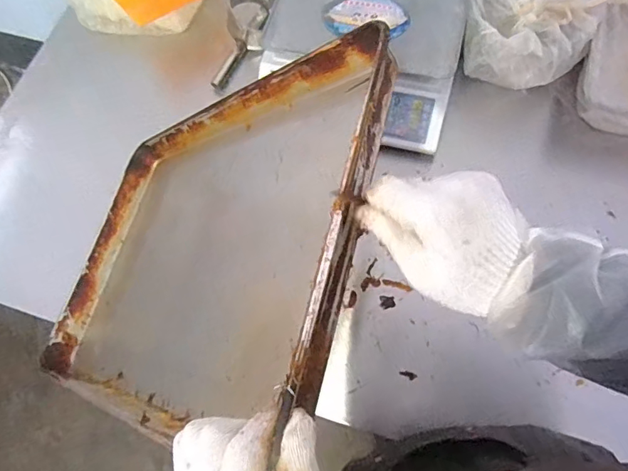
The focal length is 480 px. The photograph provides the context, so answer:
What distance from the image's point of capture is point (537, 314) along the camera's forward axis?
332 millimetres

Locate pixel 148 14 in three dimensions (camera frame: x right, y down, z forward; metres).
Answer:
(-0.322, -0.433, 0.906)

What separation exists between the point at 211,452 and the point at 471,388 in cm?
50.7

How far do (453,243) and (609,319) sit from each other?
0.109 m

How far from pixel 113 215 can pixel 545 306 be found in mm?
734

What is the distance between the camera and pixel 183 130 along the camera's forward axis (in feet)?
2.452

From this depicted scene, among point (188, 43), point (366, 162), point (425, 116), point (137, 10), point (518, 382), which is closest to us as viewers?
point (366, 162)

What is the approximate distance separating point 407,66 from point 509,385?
524 millimetres

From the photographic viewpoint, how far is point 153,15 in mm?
911

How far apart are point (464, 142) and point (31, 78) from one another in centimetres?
88.4

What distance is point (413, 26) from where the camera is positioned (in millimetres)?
807

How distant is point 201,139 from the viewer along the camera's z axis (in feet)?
2.413

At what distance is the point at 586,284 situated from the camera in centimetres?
31.9

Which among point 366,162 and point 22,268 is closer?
point 366,162

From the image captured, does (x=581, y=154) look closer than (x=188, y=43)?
Yes

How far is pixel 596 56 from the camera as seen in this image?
2.536ft

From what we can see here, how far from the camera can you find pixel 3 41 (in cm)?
185.8

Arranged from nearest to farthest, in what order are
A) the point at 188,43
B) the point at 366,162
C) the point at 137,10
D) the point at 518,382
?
1. the point at 366,162
2. the point at 518,382
3. the point at 137,10
4. the point at 188,43

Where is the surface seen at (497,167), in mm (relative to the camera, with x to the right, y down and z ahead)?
(323, -121, 829)

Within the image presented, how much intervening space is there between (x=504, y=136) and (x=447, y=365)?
42.1 centimetres

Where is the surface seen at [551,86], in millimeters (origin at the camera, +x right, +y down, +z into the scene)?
(441, -276, 865)

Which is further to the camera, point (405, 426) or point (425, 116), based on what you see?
point (425, 116)

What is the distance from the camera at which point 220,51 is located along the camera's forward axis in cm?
97.9
